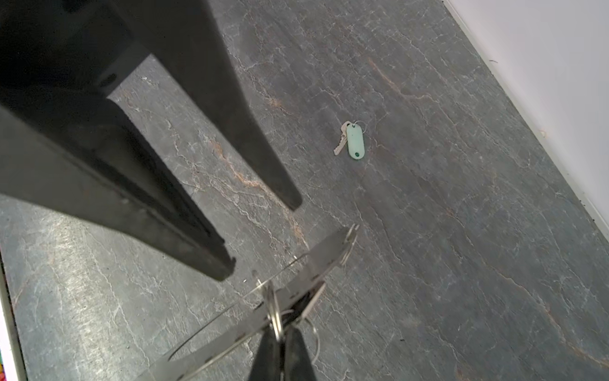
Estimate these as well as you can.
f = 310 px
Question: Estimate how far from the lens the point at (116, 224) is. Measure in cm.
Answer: Roughly 8.6 cm.

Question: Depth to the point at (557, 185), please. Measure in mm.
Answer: I'd say 494 mm.

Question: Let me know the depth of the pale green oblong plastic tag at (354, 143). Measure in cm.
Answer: Somewhere near 42.9 cm.

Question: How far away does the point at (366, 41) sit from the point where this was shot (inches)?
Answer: The camera is 19.1 in from the point at (366, 41).

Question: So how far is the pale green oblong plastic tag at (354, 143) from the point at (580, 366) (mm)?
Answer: Straight line: 373 mm.

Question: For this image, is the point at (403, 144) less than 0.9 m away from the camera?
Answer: yes

